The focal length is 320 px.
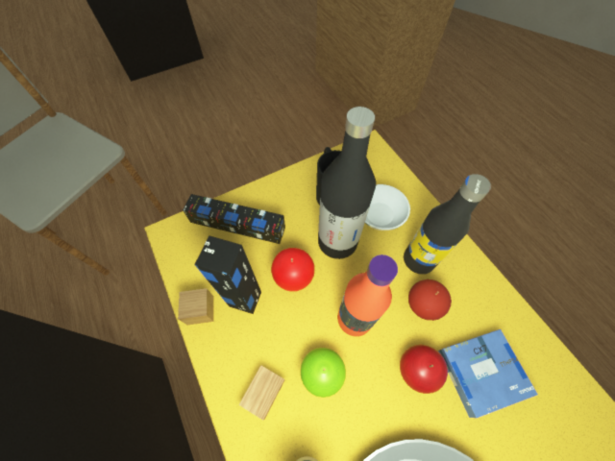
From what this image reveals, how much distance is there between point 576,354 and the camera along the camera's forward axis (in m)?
1.327

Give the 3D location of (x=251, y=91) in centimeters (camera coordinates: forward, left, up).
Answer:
(208.3, 36.4, 89.9)

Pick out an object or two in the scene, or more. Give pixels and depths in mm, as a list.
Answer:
- bowl (387, 208): 640 mm
- block (196, 306): 508 mm
- bottle (347, 188): 415 mm
- box (234, 218): 579 mm

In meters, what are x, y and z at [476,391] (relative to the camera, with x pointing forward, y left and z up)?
(0.468, -0.245, -0.234)

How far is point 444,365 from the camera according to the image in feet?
1.501

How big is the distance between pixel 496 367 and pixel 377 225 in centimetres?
29.7

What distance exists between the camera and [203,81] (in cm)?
213.2

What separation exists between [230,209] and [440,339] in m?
0.424

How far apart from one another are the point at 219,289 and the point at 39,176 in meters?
1.168

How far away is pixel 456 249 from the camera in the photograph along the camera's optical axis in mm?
603

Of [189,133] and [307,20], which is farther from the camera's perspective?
[307,20]

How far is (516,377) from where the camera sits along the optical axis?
476 millimetres

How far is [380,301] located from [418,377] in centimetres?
15.2

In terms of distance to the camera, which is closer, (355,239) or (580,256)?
(355,239)

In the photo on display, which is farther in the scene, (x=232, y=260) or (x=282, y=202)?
(x=282, y=202)

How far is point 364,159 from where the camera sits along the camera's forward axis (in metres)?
0.393

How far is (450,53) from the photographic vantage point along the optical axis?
2.269 metres

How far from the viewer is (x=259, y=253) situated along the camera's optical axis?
23.59 inches
